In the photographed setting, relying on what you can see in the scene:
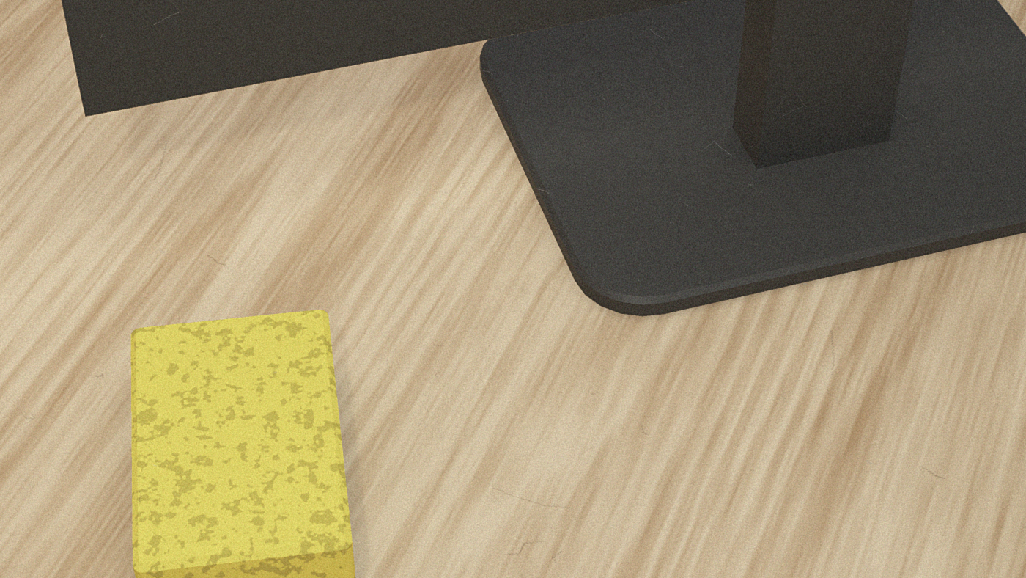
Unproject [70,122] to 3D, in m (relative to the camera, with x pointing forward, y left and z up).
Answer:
(0.783, 0.176, 0.066)

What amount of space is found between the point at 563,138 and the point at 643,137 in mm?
31

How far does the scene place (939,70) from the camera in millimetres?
791

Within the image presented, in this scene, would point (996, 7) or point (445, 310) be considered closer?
point (445, 310)

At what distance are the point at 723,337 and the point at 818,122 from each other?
9.8 cm

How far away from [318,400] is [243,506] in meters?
0.047

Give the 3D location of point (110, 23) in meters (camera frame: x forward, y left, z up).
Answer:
(0.648, 0.133, 0.087)

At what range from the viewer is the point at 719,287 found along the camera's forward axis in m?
0.707

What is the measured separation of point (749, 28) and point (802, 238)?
8.0cm

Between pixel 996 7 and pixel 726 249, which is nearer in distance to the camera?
pixel 726 249

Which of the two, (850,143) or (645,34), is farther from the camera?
(645,34)

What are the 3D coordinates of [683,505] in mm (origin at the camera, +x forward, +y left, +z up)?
(649, -56, -71)

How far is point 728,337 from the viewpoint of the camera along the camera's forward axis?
70.2cm

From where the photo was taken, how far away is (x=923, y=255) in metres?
0.728

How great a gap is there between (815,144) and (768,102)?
0.034 metres

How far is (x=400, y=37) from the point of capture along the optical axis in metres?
0.688

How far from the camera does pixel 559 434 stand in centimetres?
67.0

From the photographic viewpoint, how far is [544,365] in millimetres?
692

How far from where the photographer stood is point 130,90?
0.669 m

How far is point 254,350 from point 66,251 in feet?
0.392

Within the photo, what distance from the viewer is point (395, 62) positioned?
810 mm
